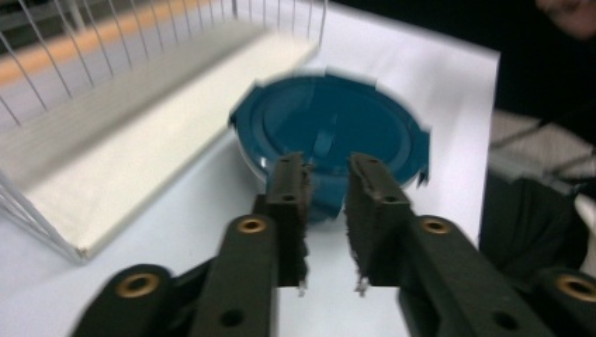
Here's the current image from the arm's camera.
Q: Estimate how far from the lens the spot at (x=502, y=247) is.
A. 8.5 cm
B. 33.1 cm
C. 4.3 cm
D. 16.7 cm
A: B. 33.1 cm
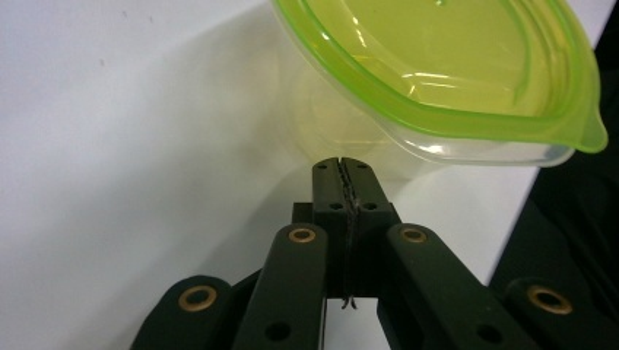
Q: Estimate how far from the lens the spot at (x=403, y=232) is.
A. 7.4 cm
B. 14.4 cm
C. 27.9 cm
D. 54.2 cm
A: A. 7.4 cm
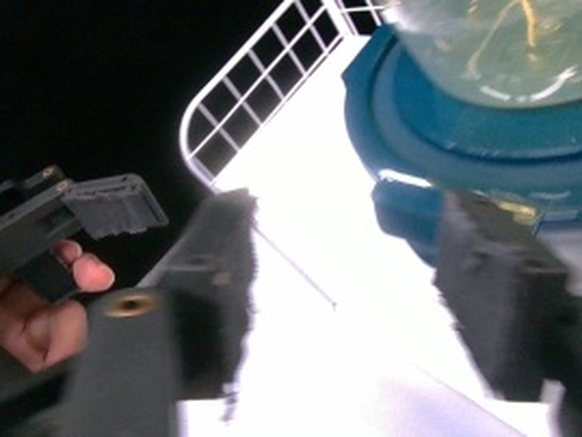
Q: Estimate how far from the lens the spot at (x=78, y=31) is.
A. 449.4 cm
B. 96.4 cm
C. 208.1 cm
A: B. 96.4 cm
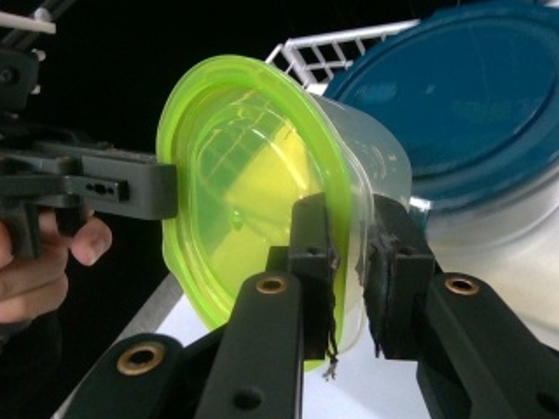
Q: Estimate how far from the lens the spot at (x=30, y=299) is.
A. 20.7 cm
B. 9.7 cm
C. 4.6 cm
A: A. 20.7 cm
